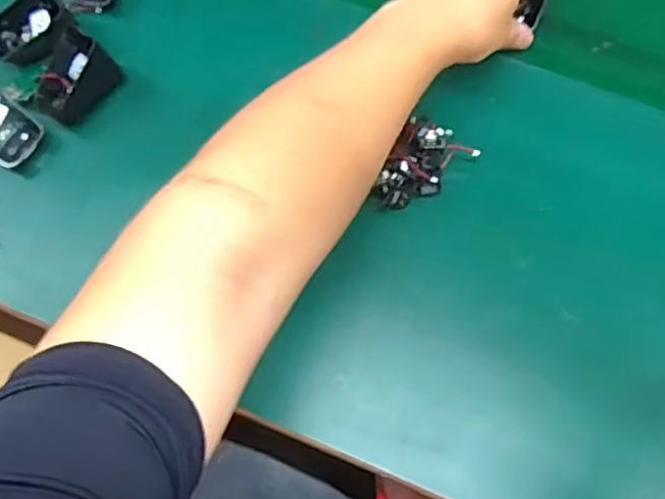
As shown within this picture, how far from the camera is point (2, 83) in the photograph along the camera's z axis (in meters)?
0.52

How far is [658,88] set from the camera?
1.17 m

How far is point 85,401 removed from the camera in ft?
0.80

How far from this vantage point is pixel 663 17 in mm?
1134

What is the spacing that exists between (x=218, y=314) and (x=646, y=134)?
15.49 inches

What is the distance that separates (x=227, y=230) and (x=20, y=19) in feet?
1.17

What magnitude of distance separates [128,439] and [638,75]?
121.4 centimetres

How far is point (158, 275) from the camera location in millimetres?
292

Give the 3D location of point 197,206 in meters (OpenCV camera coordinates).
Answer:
(-0.065, -0.020, 0.309)

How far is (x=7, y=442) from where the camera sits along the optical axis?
23.0 centimetres

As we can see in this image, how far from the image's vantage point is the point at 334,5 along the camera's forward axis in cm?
57.2

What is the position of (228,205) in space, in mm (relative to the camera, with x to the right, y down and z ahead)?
(-51, -21, 315)

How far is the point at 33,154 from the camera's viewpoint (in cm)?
51.2

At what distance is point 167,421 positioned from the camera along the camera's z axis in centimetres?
25.4

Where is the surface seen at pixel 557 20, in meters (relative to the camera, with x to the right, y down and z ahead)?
(0.424, -0.425, 1.203)

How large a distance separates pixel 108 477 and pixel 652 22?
1.23 metres

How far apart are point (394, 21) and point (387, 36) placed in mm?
15
